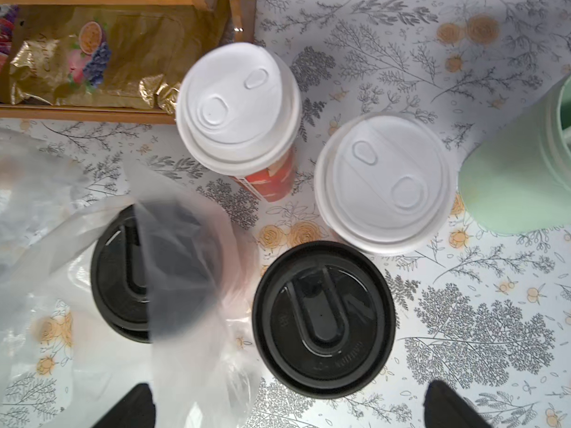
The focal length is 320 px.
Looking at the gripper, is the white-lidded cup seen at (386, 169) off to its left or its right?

right

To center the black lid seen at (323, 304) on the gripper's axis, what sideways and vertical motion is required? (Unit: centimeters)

right 2.1 centimeters; down 3.6 centimeters

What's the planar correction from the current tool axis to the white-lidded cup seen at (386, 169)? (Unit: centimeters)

right 6.1 centimeters; up 2.6 centimeters

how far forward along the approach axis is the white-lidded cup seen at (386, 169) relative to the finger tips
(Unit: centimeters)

12.7 centimeters

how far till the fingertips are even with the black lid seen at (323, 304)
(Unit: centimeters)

8.3 centimeters

